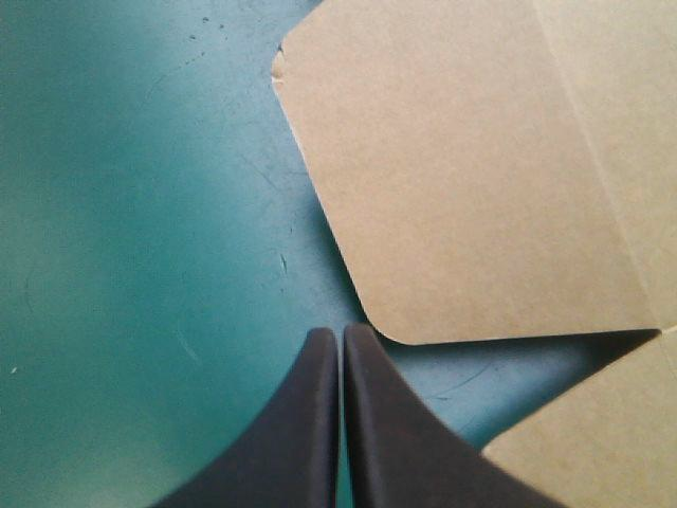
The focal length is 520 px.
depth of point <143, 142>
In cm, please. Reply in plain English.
Estimated at 26.1 cm.
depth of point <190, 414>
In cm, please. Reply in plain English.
Estimated at 21.5 cm.
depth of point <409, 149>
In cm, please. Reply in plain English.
Estimated at 17.2 cm.
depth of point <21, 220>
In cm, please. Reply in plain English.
Estimated at 24.6 cm.
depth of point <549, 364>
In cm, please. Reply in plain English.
Estimated at 22.1 cm.
